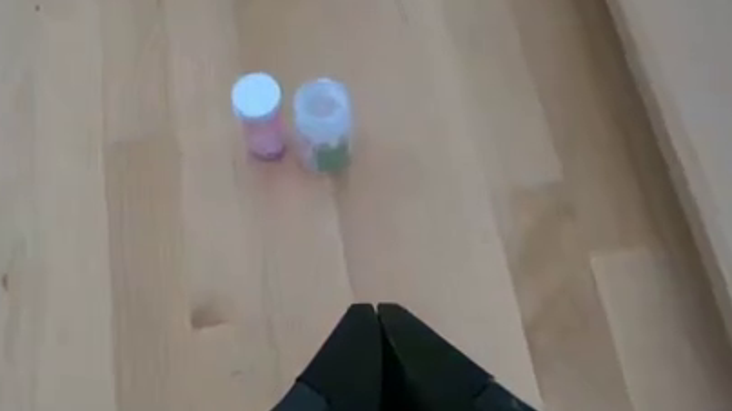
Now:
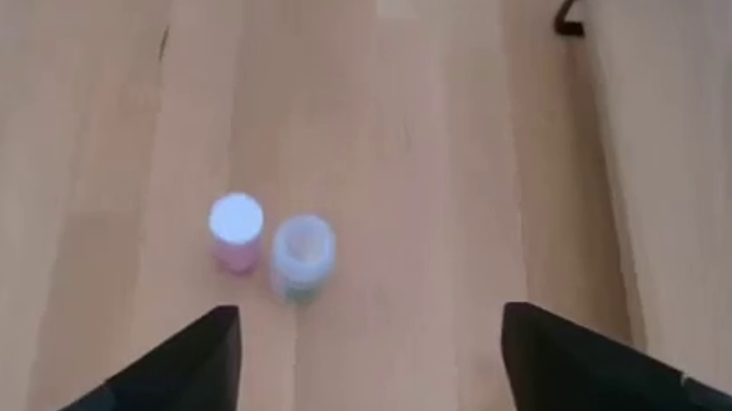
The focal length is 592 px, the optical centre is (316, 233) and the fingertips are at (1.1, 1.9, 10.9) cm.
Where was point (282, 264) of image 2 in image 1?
[305, 127]
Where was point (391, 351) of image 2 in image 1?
[426, 199]
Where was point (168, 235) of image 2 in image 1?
[200, 142]
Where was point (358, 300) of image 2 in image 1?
[386, 159]
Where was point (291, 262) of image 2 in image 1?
[312, 121]
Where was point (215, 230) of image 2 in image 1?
[237, 107]
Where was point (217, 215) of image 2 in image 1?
[237, 94]
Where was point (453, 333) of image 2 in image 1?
[481, 172]
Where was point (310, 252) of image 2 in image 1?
[328, 108]
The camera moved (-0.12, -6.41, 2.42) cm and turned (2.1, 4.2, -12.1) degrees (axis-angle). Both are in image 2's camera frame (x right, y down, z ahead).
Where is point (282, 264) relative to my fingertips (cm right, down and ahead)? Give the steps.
In image 1: (305, 127)
Lens distortion: small
With the camera's turn undone = (305, 127) rotated by (-2.1, -4.2, 12.1) degrees = (282, 144)
Shift in y = 144 − 264 = -120 px
Pixels from centre = 144 − 233 = -89 px
Depth = (focal length × move down − pixels from centre × move ahead) / shift = (592 × (-6.41) − (-89) × 2.42) / (-120) = (-3794.72 − (-215.38)) / (-120) = -3579.34 / (-120) = 29.8 cm
Right of the camera = (x − centre x) × depth / focal length = (282 − 316) × 29.8 / 592 = -1.7 cm
Down from the camera = (y − centre y) × depth / focal length = (264 − 233) × 29.8 / 592 = 1.6 cm
From the fingertips = (right, down, depth) − fingertips = (-1.7, 1.6, 29.8) − (1.1, 1.9, 10.9) = (-2.8, -0.3, 18.9) cm
Is that point where the fingertips would close? no
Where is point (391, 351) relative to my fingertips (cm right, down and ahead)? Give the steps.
In image 1: (426, 199)
Lens distortion: small
With the camera's turn undone = (426, 199) rotated by (-2.1, -4.2, 12.1) degrees = (384, 240)
Shift in y = 240 − 351 = -111 px
Pixels from centre = 240 − 233 = 7 px
Depth = (focal length × move down − pixels from centre × move ahead) / shift = (592 × (-6.41) − 7 × 2.42) / (-111) = (-3794.72 − 16.94) / (-111) = -3811.66 / (-111) = 34.3 cm
Right of the camera = (x − centre x) × depth / focal length = (391 − 316) × 34.3 / 592 = 4.3 cm
Down from the camera = (y − centre y) × depth / focal length = (351 − 233) × 34.3 / 592 = 6.8 cm
From the fingertips = (right, down, depth) − fingertips = (4.3, 6.8, 34.3) − (1.1, 1.9, 10.9) = (3.2, 4.9, 23.4) cm
Is that point where the fingertips would close? no
